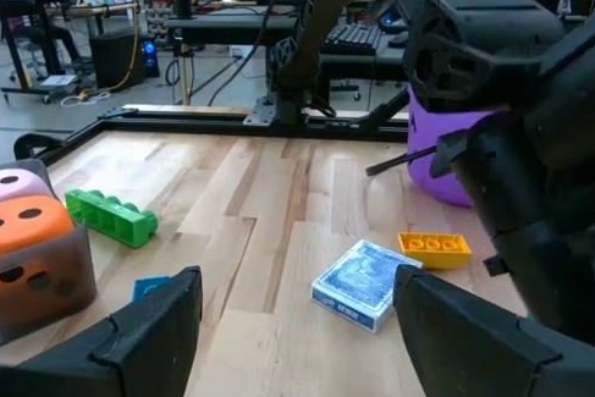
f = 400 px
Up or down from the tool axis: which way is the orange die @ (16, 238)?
To aim directly at the orange die @ (16, 238), the end effector must shift, in its own frame, down.
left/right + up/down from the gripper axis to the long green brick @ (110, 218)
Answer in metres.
The alignment correction needed for the long green brick @ (110, 218) in the gripper's own frame is 0.182 m left and 0.099 m down.
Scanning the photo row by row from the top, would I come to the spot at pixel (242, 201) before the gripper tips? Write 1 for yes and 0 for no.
1.
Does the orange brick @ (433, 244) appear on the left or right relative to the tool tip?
From the hand's current position, the orange brick @ (433, 244) is to the right.
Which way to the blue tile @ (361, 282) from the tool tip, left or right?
Aligning the TCP with the blue tile @ (361, 282) requires a shift to the right.
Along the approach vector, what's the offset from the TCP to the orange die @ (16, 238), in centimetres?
Along where the gripper points, the separation between its tips and the orange die @ (16, 238) is 17.9 cm.
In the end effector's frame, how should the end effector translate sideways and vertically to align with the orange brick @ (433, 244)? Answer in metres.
The in-plane displacement from the gripper axis to the orange brick @ (433, 244) amounts to 0.155 m right and 0.108 m down.
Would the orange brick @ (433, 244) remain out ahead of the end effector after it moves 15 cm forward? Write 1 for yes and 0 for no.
1
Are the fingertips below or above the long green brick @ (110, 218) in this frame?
The fingertips appear below the long green brick @ (110, 218) in the frame.
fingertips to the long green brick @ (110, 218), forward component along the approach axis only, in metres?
The forward distance from the fingertips along the tool axis to the long green brick @ (110, 218) is 0.312 m.
